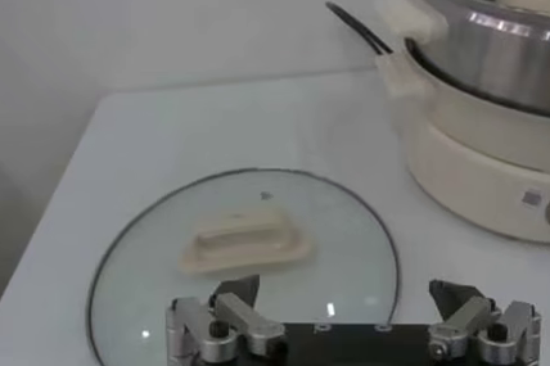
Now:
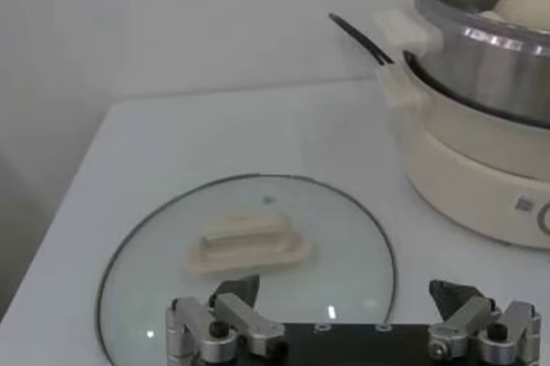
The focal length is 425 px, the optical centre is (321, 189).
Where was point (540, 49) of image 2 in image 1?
[549, 34]
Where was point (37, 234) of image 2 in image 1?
[29, 232]
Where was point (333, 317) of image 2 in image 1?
[332, 315]
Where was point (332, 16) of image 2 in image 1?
[329, 4]
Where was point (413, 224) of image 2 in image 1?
[415, 219]
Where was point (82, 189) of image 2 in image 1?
[73, 186]
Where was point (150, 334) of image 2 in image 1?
[146, 335]
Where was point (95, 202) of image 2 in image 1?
[86, 199]
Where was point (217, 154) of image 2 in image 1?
[212, 149]
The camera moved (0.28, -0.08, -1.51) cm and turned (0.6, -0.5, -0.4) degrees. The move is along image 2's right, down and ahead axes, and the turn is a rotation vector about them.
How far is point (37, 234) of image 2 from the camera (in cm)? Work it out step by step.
In image 1: (29, 232)
Lens distortion: small
With the camera's turn undone = (29, 232) rotated by (-0.6, 0.5, 0.4) degrees = (34, 234)
Shift in x = 34 − 37 = -3 px, too small to triangulate
Depth ≈ 76.3 cm
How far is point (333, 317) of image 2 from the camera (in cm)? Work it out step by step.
In image 1: (332, 315)
Lens distortion: small
With the camera's turn undone = (332, 315) rotated by (-0.6, 0.5, 0.4) degrees = (335, 320)
Shift in y = 320 − 317 = 3 px, too small to triangulate
Depth ≈ 36.6 cm
